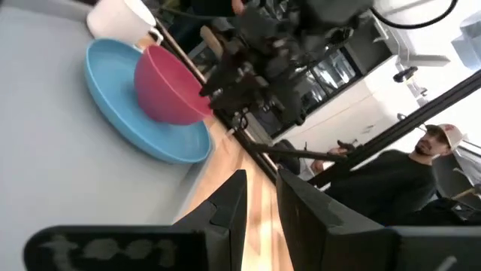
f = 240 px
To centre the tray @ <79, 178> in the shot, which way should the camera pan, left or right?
left
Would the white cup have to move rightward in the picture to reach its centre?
yes
